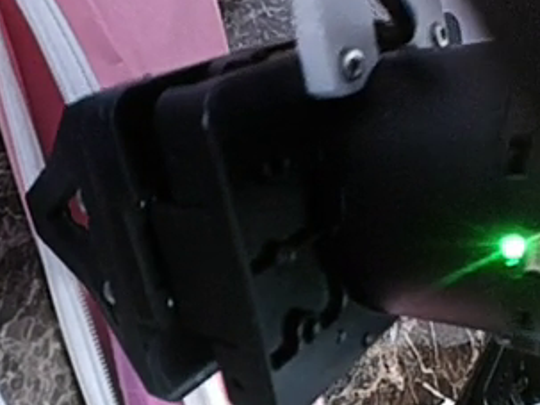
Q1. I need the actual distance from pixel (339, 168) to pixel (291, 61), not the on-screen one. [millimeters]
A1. Approximately 21 millimeters.

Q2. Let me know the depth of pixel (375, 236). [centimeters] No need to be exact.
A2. Around 11 centimeters.

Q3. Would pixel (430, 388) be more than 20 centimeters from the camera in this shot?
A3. yes

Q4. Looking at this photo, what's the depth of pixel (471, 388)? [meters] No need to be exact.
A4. It's about 0.41 meters away.

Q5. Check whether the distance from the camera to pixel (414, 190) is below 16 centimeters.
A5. yes

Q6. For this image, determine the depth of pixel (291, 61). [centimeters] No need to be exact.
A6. Somewhere near 11 centimeters.

